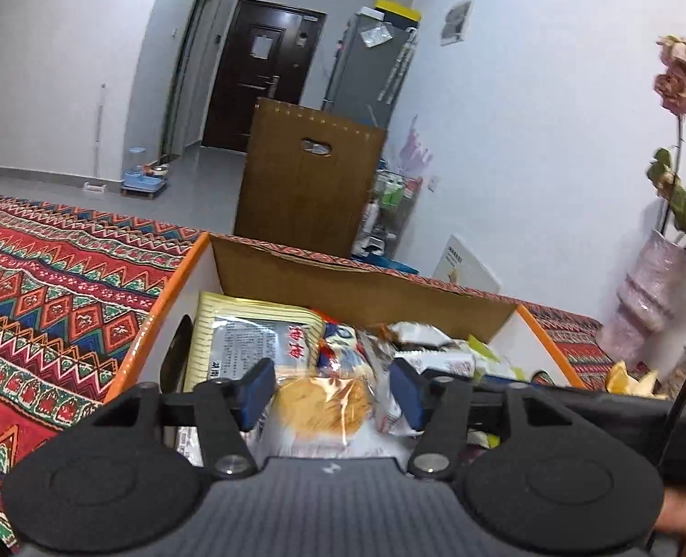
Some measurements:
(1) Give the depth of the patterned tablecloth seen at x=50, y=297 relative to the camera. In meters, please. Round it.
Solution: around 0.22 meters
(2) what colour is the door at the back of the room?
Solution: The door is dark brown.
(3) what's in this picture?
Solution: A black gripper with blue pads in front of an open cardboard box of packaged snacks on a patterned cloth.
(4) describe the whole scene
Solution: An open box with orange edges sits on a red patterned cloth, filled with wrapped snack packets, and a black gripper is in front of it. Behind it is a room with pale walls, a dark door, a tall grey appliance and a brown panel with a handle slot. Pink flowers stand in a vase on the right.
